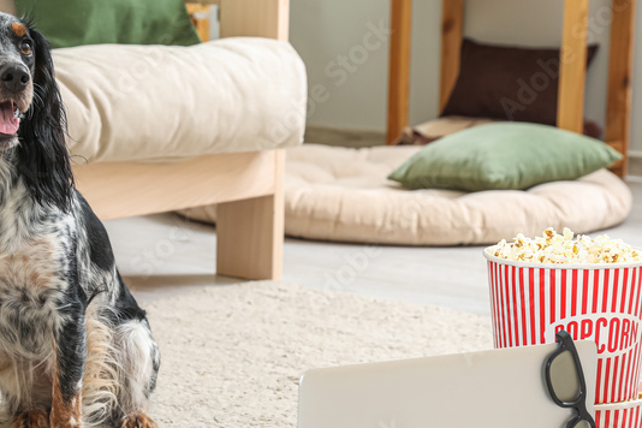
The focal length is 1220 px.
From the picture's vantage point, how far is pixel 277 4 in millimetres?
2870

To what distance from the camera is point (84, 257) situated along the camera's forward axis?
170 centimetres

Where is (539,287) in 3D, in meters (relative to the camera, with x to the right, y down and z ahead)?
(0.26, 0.09, 1.45)

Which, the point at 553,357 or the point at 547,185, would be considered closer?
the point at 553,357

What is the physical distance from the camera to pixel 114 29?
9.19 feet

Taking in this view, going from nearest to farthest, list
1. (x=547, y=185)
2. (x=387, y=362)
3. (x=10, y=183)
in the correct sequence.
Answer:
(x=387, y=362) → (x=10, y=183) → (x=547, y=185)

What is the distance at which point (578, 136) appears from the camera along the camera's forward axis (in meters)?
3.89

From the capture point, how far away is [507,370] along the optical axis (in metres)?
1.31

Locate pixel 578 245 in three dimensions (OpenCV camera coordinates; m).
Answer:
(0.31, 0.04, 1.50)

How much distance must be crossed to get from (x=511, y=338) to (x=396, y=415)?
30 cm

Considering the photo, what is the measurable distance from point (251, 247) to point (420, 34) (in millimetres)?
2457

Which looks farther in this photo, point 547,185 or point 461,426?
point 547,185

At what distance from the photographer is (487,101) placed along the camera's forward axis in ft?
15.3

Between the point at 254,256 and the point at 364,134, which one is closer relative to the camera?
the point at 254,256

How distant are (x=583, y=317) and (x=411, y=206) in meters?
1.92

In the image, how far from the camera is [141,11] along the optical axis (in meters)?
2.83

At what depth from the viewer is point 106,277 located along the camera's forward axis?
1764mm

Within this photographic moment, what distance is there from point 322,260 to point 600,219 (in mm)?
902

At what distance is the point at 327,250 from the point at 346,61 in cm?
210

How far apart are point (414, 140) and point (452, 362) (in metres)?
3.26

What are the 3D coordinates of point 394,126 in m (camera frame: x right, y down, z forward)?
(0.29, -0.34, 4.81)

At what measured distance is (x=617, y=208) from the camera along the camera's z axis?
368cm

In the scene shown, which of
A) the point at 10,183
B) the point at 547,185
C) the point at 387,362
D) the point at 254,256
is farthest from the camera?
the point at 547,185
